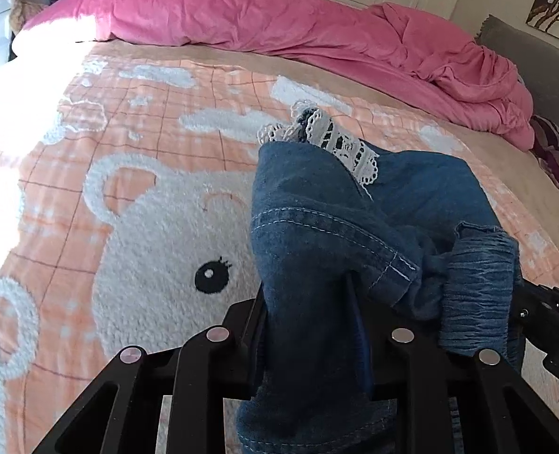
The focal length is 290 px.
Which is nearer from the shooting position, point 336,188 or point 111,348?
point 336,188

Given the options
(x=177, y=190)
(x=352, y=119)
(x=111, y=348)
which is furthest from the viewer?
(x=352, y=119)

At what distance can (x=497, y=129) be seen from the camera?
2.449 ft

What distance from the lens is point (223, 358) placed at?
0.251ft

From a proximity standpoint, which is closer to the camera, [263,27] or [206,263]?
[206,263]

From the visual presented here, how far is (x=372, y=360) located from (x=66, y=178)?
0.306 metres

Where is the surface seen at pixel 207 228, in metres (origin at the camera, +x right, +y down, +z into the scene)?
(-0.062, 0.002, 0.246)

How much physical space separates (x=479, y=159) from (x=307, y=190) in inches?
24.51

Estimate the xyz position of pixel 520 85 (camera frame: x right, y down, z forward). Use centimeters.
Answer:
(95.4, -56.0, 75.7)

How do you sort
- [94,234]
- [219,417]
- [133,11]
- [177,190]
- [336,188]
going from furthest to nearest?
[133,11] → [177,190] → [94,234] → [336,188] → [219,417]

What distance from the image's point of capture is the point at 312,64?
0.669 m

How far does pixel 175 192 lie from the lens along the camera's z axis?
0.862ft

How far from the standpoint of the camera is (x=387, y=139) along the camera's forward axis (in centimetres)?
43.7

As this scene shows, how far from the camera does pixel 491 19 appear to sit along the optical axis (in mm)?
1277

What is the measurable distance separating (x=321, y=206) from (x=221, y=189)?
0.606 feet

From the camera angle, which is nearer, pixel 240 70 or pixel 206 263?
pixel 206 263

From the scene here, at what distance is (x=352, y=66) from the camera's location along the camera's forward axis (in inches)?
25.68

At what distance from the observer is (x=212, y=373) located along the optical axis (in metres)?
0.068

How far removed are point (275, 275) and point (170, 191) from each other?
196 mm

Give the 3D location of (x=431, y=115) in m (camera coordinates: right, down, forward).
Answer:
(0.412, -0.304, 0.674)

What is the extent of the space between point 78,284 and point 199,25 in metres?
0.666

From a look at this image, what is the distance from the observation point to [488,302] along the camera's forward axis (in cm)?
10.4

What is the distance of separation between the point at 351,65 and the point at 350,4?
2046 mm
